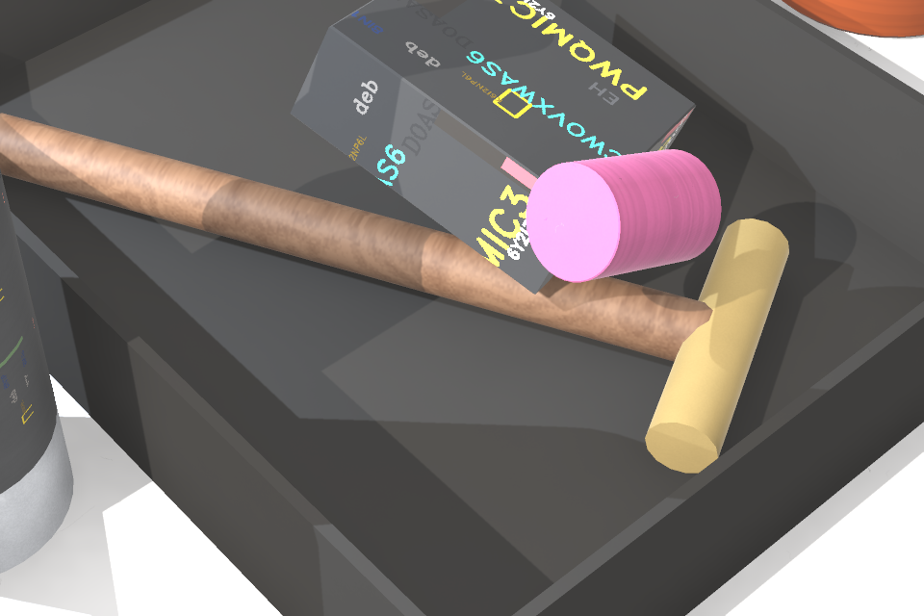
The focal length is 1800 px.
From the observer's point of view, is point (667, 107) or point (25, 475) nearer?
point (25, 475)

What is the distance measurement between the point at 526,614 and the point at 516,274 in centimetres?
17.9

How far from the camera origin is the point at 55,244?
72.5 cm

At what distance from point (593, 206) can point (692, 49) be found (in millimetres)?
194

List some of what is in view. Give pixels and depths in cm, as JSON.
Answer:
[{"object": "cylinder", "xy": [622, 214], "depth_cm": 59.3}, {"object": "box", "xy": [480, 109], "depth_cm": 66.1}]

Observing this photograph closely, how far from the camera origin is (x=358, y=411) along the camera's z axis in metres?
0.668

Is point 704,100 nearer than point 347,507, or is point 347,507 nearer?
point 347,507

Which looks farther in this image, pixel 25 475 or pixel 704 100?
pixel 704 100

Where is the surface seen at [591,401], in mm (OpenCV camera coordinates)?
(48, 35, 672)

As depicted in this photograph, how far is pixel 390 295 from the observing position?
2.323 feet

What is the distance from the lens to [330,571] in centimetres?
55.2

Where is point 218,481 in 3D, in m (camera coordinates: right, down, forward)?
(-0.080, 0.057, 0.591)

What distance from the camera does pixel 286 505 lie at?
553mm

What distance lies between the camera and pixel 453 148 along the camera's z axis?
65.8cm

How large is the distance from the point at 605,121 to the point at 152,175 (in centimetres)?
18.2

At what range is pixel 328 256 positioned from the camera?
703mm

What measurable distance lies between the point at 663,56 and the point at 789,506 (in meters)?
0.244

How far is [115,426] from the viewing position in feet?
2.135
